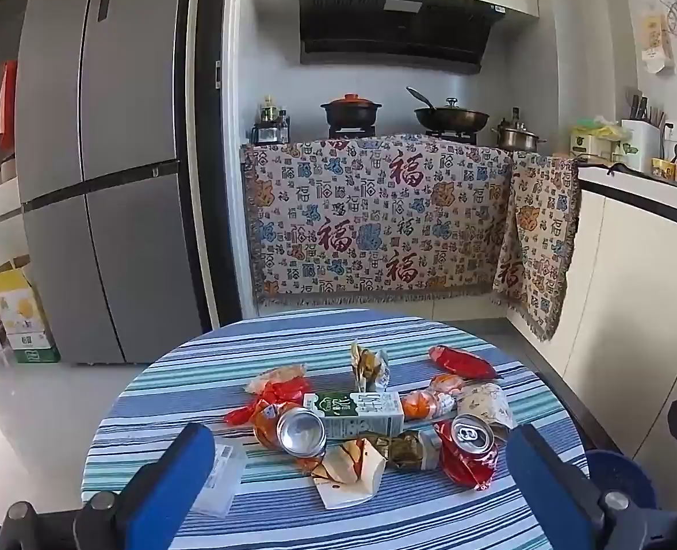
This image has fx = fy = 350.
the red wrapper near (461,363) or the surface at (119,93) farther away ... the surface at (119,93)
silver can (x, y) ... (301,431)
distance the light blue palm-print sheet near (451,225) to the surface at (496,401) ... not in frame
